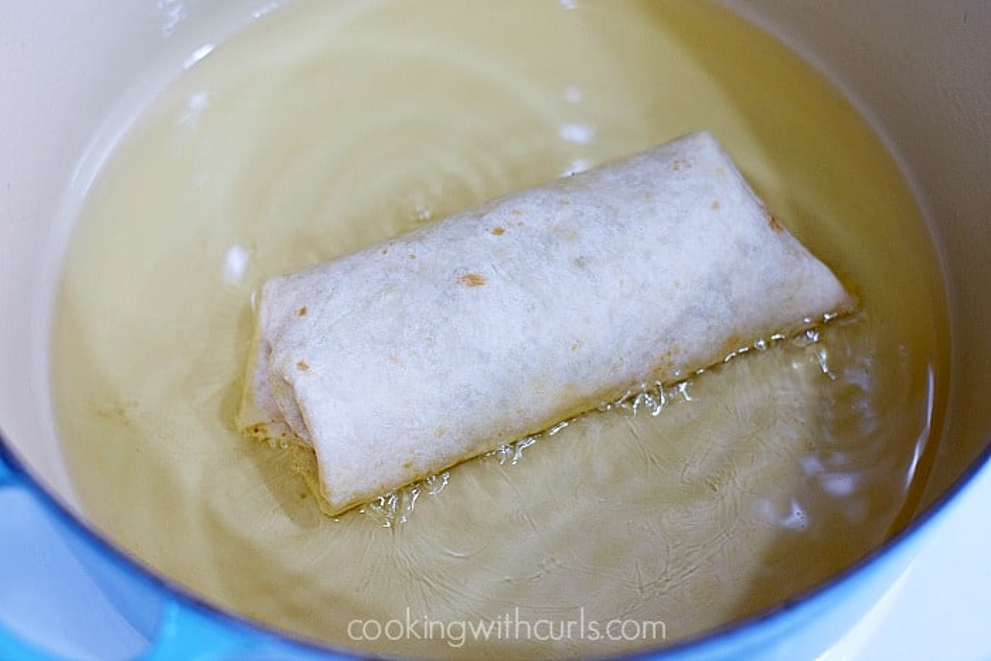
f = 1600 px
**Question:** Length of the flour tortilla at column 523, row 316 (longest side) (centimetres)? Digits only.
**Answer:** 14.0

